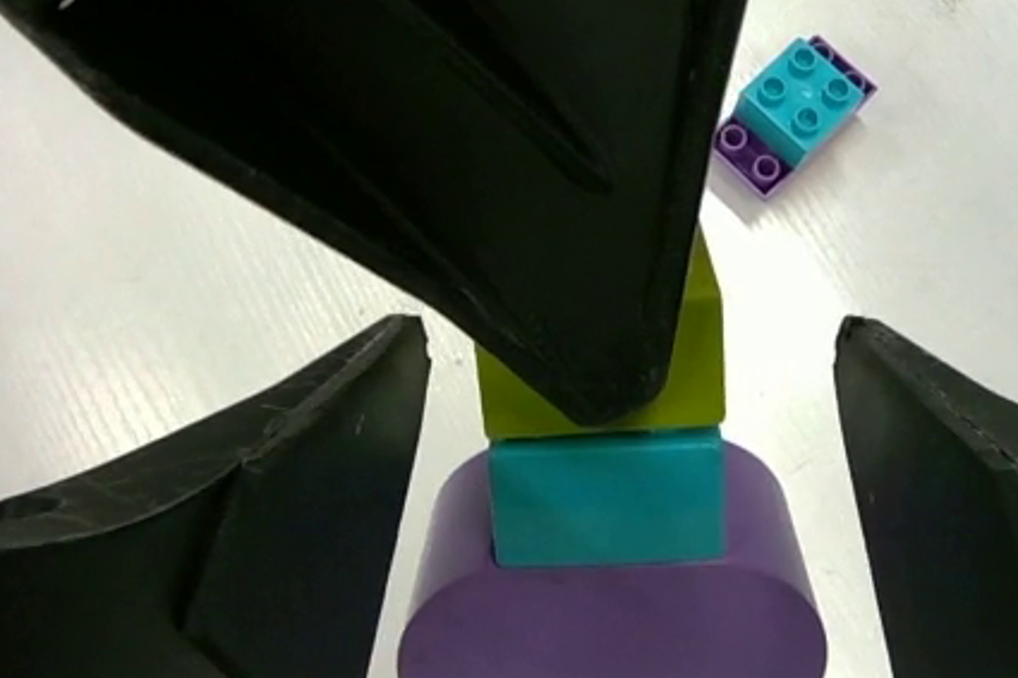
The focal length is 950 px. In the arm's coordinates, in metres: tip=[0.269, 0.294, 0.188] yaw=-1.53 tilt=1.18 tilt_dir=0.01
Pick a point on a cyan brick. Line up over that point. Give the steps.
Cyan brick: at (621, 497)
Going straight down, the gripper lands at: (626, 336)
Offset right in the picture ≈ -0.001 m
Offset up in the picture ≈ -0.025 m
Picture right, in the arm's axes = (cos(yaw), sin(yaw)) = (cos(-1.53), sin(-1.53)) = (0.041, -0.999)
Picture up, in the arm's axes = (-sin(yaw), cos(yaw)) = (0.999, 0.041)
Move = offset right × picture right + offset up × picture up = -0.001 × (0.041, -0.999) + (-0.025) × (0.999, 0.041) = (-0.025, 0.000) m
Target = tip + move = (0.269, 0.294) + (-0.025, 0.000) = (0.244, 0.294) m
Length of the move = √((-0.025)² + 0.000²) = 0.025 m
Already lined up (within 0.02 m)? 0.025 ≥ 0.02, so no
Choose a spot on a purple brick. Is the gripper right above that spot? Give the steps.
Purple brick: at (748, 159)
Going straight down, the gripper lands at: (626, 336)
Offset right in the picture ≈ 0.053 m
Offset up in the picture ≈ 0.096 m
Picture right, in the arm's axes = (cos(yaw), sin(yaw)) = (cos(-1.53), sin(-1.53)) = (0.041, -0.999)
Picture up, in the arm's axes = (-sin(yaw), cos(yaw)) = (0.999, 0.041)
Move = offset right × picture right + offset up × picture up = 0.053 × (0.041, -0.999) + 0.096 × (0.999, 0.041) = (0.098, -0.049) m
Target = tip + move = (0.269, 0.294) + (0.098, -0.049) = (0.367, 0.245) m
Length of the move = √(0.098² + (-0.049)²) = 0.110 m
Lined up (within 0.02 m)? 0.110 ≥ 0.02, so no
